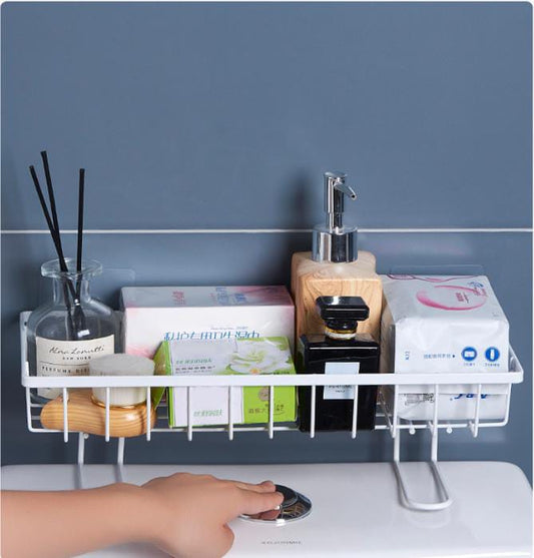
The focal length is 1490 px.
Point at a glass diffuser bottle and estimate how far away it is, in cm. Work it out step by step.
Pixel: (69, 327)
Edges: (52, 398), (85, 260)
Size in pixels = sqrt((85 - 52)**2 + (398 - 260)**2) = 142 px
True size ~ 11.5 cm
Distance = focal length * true size / size in pixels = 1490 * 11.5 / 142 = 120.7 cm
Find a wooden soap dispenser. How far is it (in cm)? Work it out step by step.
Pixel: (334, 266)
Edges: (320, 333), (336, 172)
Size in pixels = sqrt((336 - 320)**2 + (333 - 172)**2) = 162 px
True size ~ 13.2 cm
Distance = focal length * true size / size in pixels = 1490 * 13.2 / 162 = 121.4 cm
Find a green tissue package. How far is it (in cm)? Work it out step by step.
Pixel: (227, 365)
Edges: (155, 373), (294, 387)
Size in pixels = sqrt((294 - 155)**2 + (387 - 373)**2) = 140 px
True size ~ 11.1 cm
Distance = focal length * true size / size in pixels = 1490 * 11.1 / 140 = 118.1 cm
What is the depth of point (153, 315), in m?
1.203
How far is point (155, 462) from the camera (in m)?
1.338
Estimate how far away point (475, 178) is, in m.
1.278
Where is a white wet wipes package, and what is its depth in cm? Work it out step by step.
Pixel: (444, 342)
Edges: (422, 275), (469, 418)
Size in pixels = sqrt((469 - 422)**2 + (418 - 275)**2) = 151 px
True size ~ 12.0 cm
Distance = focal length * true size / size in pixels = 1490 * 12.0 / 151 = 118.4 cm
